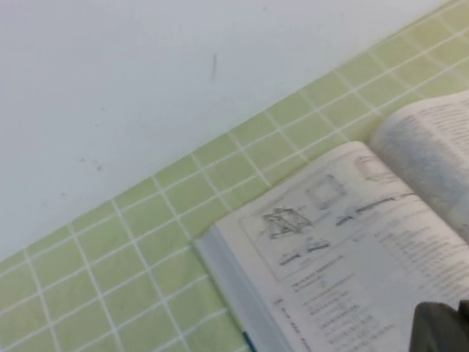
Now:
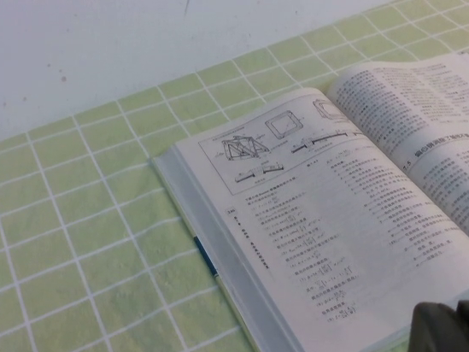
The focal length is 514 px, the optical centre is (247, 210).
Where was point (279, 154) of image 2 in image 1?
[323, 228]
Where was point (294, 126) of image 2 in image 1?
[336, 193]
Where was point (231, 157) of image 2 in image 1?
[273, 235]
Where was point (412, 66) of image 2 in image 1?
[461, 96]
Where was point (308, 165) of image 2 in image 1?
[355, 240]
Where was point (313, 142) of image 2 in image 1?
[358, 211]
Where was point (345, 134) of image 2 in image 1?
[392, 199]
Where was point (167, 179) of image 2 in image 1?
[209, 265]
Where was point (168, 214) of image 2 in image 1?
[215, 306]
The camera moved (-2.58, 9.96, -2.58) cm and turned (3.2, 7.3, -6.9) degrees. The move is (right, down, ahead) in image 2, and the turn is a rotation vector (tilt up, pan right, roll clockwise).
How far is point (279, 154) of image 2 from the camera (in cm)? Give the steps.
Same point in image 1: (323, 228)
Lens distortion: small
Without the rotation = (323, 228) rotated by (-3.2, -7.3, 6.9) degrees = (253, 261)
Disparity in y = 261 − 154 = 107 px
Pixels from centre = 261 − 210 = 51 px
Depth = (focal length × move down − pixels from centre × move ahead) / disparity = (514 × 9.96 − 51 × (-2.58)) / 107 = (5119.44 − (-131.58)) / 107 = 5251.02 / 107 = 49.1 cm
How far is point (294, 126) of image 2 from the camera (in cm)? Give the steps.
Same point in image 1: (336, 193)
Lens distortion: small
Without the rotation = (336, 193) rotated by (-3.2, -7.3, 6.9) degrees = (269, 228)
Disparity in y = 228 − 126 = 102 px
Pixels from centre = 228 − 210 = 18 px
Depth = (focal length × move down − pixels from centre × move ahead) / disparity = (514 × 9.96 − 18 × (-2.58)) / 102 = (5119.44 − (-46.44)) / 102 = 5165.88 / 102 = 50.6 cm
